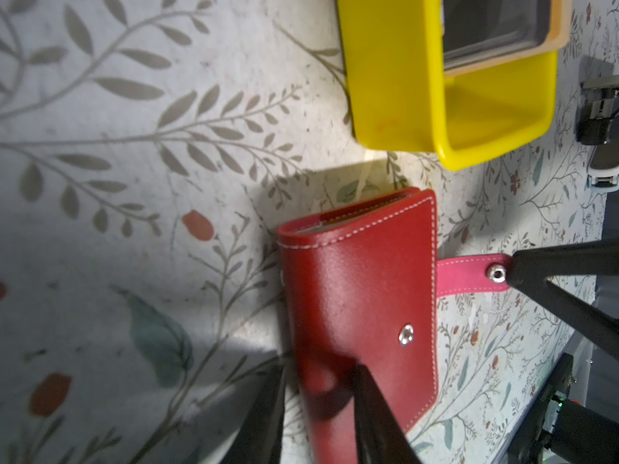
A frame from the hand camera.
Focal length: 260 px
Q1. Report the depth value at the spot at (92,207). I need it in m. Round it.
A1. 0.06 m

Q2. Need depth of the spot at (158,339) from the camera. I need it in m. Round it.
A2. 0.07 m

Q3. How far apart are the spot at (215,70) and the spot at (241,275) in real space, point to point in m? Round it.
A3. 0.06 m

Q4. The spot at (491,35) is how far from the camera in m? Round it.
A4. 0.08 m

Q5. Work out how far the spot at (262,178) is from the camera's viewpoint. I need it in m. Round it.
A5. 0.08 m

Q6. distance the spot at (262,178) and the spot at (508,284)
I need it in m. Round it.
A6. 0.13 m

